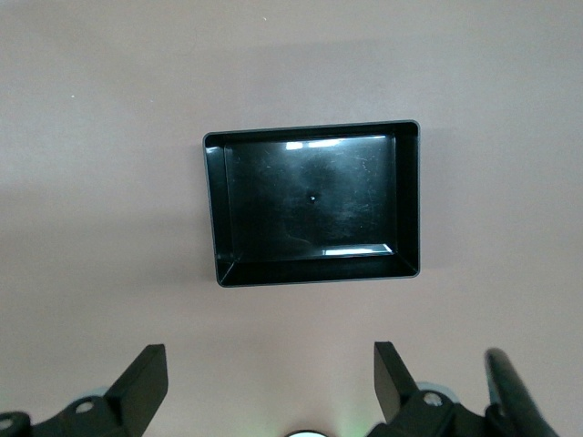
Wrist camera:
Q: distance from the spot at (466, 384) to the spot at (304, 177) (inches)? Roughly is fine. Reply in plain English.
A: Measured in 3D, the distance from the spot at (466, 384) to the spot at (304, 177) is 20 inches.
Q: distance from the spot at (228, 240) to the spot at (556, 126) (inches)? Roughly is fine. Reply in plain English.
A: Measured in 3D, the distance from the spot at (228, 240) to the spot at (556, 126) is 24 inches.
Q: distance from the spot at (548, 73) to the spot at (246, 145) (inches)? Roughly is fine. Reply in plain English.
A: Measured in 3D, the distance from the spot at (548, 73) to the spot at (246, 145) is 21 inches.
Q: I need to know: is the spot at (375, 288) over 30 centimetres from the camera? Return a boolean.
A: true
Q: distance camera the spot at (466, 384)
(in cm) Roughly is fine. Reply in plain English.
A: Seen from the camera, the spot at (466, 384) lies at a depth of 69 centimetres.
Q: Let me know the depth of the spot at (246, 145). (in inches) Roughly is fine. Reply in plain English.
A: The estimated depth of the spot at (246, 145) from the camera is 24 inches.
